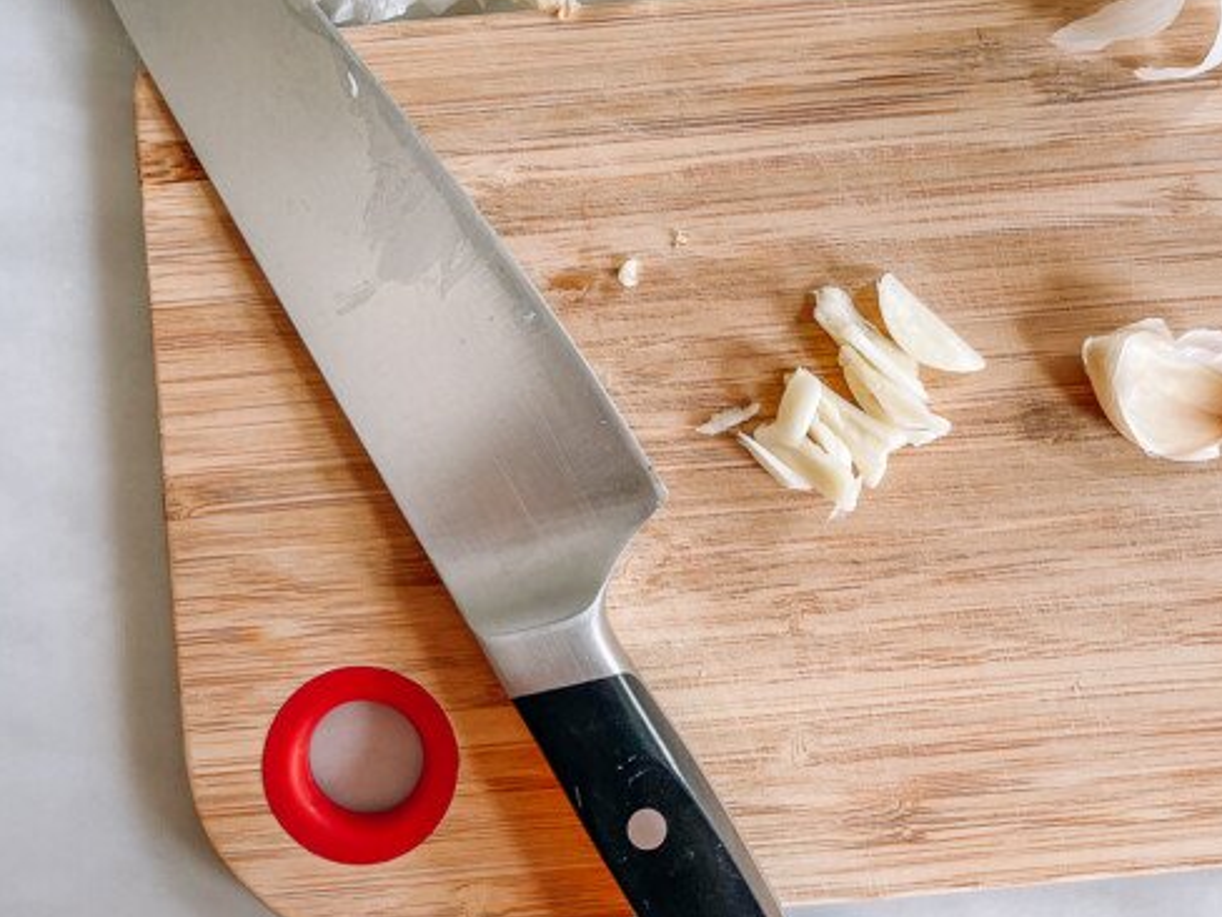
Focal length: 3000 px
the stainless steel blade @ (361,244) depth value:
59.4 centimetres
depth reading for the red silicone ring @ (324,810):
60.1 centimetres
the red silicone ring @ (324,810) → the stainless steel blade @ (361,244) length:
11.4 centimetres
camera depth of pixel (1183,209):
61.4 centimetres
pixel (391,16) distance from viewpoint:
61.9 centimetres
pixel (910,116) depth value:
61.3 centimetres
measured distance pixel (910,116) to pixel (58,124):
17.7 centimetres
